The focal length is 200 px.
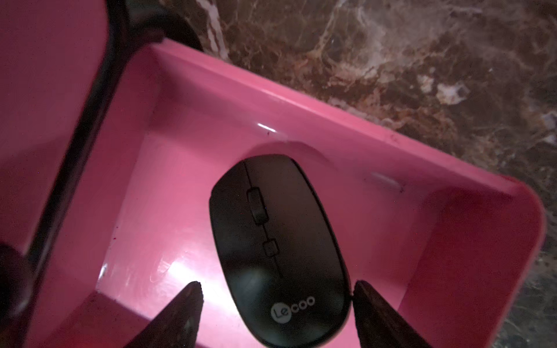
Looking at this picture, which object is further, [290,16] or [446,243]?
[290,16]

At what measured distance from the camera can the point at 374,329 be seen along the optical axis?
76 mm

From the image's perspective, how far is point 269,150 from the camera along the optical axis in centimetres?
11.8

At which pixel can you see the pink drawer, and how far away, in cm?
(331, 121), 8.4 cm

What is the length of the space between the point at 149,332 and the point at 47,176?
0.197 ft

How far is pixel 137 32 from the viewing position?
73 millimetres

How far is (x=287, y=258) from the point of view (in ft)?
0.295

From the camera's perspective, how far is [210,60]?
0.086 meters

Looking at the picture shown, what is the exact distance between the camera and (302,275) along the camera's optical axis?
0.290 ft

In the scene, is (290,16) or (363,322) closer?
(363,322)

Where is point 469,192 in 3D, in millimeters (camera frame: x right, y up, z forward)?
(94, -6, 94)

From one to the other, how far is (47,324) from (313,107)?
0.558 ft

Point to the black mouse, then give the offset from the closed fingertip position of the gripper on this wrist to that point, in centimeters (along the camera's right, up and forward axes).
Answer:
(270,229), offset (-0.3, 2.8, -0.3)

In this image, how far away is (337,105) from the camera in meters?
0.122

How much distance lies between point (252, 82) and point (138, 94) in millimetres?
65

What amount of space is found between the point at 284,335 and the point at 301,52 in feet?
0.474

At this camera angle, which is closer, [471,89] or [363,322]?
[363,322]

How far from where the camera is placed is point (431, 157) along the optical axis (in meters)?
0.082

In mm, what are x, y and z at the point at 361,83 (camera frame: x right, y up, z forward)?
(52, 55, 119)
